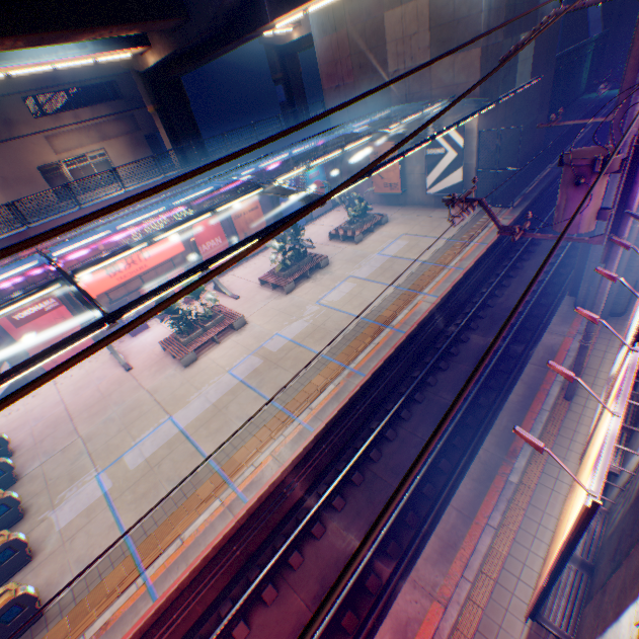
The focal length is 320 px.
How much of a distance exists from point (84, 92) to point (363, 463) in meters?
41.9

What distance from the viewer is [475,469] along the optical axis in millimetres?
9153

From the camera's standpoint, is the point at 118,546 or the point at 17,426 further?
the point at 17,426

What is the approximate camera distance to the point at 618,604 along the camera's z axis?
385cm

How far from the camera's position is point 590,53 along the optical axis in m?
42.1

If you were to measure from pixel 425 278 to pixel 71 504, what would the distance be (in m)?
17.8

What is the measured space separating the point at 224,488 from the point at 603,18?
7391 centimetres

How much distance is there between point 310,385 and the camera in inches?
517

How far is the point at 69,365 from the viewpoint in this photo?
1.38 metres

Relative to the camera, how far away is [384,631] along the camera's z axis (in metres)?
6.95

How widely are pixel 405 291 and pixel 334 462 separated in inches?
366

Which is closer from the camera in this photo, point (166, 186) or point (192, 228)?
point (166, 186)

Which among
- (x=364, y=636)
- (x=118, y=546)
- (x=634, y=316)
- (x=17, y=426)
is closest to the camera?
(x=634, y=316)

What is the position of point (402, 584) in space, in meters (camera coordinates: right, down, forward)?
(2.10, 6.69, 8.17)

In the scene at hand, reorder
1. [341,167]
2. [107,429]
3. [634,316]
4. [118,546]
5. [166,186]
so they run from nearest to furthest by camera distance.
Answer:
[166,186] → [634,316] → [118,546] → [107,429] → [341,167]

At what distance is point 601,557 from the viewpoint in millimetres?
5640

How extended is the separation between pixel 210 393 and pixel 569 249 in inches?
826

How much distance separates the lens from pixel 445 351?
14.4 m

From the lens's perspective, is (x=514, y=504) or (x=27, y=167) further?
(x=27, y=167)

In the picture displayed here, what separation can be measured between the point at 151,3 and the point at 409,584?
2574cm

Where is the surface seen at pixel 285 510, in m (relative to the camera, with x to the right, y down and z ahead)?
(-1.12, 6.26, 10.57)

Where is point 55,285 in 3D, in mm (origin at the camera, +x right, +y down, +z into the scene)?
(-7091, -921, 8665)

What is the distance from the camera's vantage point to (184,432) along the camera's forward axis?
12.6 metres
